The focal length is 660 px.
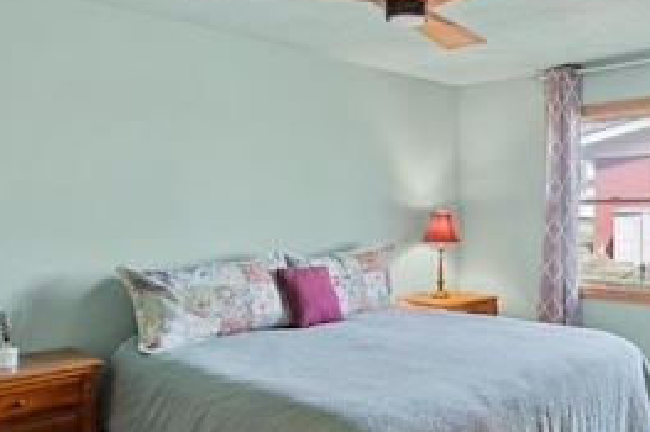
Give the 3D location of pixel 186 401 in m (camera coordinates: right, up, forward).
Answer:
(-0.51, -0.73, 2.75)

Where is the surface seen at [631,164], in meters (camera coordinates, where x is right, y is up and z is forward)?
(2.11, 0.36, 4.22)

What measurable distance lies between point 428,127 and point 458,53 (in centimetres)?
101

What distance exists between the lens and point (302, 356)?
2.95 m

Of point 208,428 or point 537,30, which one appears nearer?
point 208,428

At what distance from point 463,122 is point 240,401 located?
3.46m

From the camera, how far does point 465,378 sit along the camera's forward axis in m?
2.44

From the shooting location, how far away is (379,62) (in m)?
4.59

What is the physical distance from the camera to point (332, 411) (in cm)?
217

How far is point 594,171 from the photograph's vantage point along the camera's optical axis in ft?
14.6

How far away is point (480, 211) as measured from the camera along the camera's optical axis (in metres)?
5.14

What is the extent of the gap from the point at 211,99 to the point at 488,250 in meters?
2.40

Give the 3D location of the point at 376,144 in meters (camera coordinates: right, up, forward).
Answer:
(0.41, 0.52, 4.76)

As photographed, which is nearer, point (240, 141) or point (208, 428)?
point (208, 428)

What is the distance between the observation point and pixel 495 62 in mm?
4448

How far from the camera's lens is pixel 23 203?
3430 millimetres

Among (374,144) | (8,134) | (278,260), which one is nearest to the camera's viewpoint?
(8,134)

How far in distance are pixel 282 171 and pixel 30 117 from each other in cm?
141

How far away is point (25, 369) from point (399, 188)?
106 inches

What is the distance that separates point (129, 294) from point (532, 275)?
2757 millimetres

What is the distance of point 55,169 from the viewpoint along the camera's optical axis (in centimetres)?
351

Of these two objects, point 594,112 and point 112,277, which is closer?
point 112,277

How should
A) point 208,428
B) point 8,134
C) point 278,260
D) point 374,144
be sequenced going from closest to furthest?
1. point 208,428
2. point 8,134
3. point 278,260
4. point 374,144
